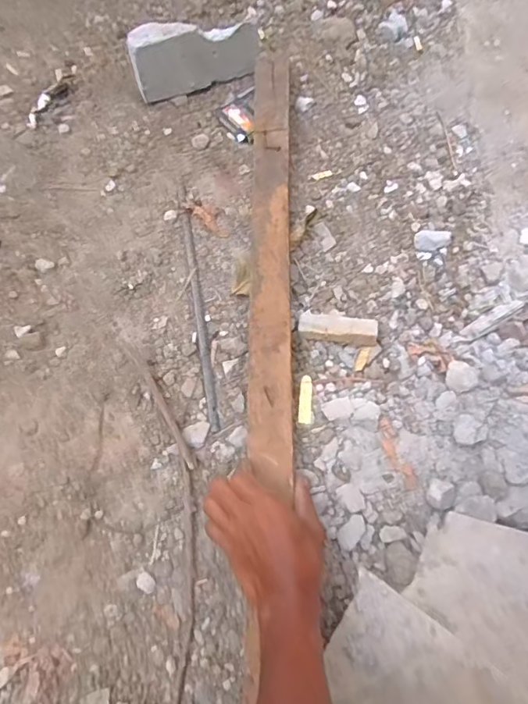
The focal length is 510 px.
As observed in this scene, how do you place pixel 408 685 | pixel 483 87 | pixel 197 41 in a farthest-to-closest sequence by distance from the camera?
pixel 483 87
pixel 197 41
pixel 408 685

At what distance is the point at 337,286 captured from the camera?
28.23 inches

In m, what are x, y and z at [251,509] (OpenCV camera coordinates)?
(-0.013, 0.157, 0.510)

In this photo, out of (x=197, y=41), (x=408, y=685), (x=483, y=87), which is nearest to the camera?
(x=408, y=685)

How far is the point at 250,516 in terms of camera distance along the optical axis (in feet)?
1.669

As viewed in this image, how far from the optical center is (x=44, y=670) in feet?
1.724

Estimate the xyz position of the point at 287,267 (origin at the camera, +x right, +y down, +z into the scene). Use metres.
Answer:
(0.031, -0.111, 0.670)

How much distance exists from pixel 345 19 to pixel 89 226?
0.609 meters

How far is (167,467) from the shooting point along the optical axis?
59.7 centimetres

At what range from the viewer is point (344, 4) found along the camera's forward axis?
36.72 inches

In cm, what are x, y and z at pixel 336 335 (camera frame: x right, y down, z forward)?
(9.3, -2.2, 65.5)

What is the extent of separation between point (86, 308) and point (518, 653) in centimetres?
63.8

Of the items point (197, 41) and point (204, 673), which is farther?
point (197, 41)

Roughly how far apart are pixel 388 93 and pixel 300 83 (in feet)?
0.499

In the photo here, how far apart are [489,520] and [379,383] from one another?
196mm

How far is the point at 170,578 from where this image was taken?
0.560m

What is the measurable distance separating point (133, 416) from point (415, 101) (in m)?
0.692

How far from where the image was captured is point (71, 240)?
0.716m

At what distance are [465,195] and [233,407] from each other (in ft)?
1.570

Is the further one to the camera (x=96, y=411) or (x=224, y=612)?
(x=96, y=411)

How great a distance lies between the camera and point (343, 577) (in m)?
0.560

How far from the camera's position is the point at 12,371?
0.641m
